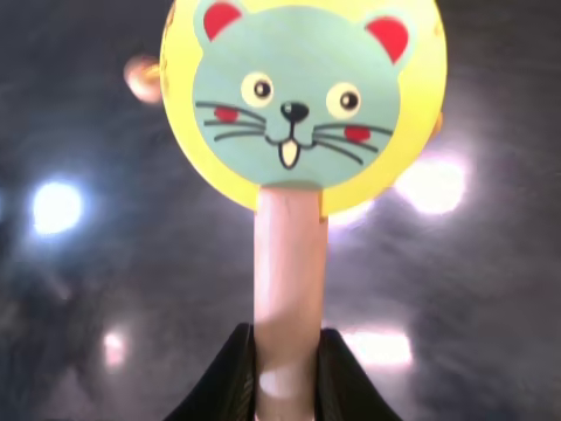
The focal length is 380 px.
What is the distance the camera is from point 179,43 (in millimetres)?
67

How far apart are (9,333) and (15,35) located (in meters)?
0.199

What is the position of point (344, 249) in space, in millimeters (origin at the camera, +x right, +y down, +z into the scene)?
(36, 22, 214)

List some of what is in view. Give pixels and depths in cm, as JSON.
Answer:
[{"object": "cat-face rattle", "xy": [303, 105], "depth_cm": 6.7}]

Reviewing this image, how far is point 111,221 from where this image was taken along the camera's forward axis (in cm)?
22.5

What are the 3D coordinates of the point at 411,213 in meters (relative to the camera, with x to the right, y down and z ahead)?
(0.070, 0.002, 0.201)

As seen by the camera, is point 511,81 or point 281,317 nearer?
point 281,317

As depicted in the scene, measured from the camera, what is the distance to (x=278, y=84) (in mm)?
66

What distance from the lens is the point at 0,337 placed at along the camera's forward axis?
0.272 m

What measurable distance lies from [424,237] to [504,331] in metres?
0.082

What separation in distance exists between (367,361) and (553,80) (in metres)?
0.186

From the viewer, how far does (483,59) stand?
6.69 inches

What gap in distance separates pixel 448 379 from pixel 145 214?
0.705ft

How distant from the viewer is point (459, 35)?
0.168 meters

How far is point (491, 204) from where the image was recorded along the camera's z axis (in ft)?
0.637

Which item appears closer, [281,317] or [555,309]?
[281,317]

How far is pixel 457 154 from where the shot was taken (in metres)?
0.187

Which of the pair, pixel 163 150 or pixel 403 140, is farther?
pixel 163 150
